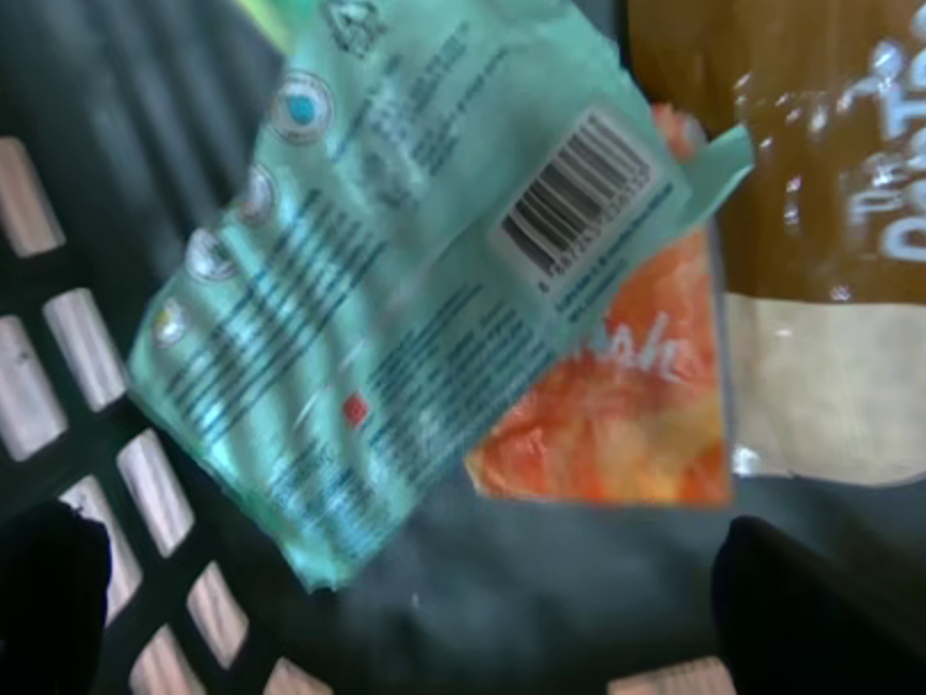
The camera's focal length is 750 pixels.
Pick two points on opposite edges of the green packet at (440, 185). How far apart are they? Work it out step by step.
Physical span ≈ 11.4 cm
Endpoints: (211, 472), (578, 13)
Span in the image = √((578 − 211)² + (472 − 13)²) = 588 px
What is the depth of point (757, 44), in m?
0.138
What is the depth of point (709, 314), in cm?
13.4
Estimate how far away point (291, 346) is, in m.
0.149
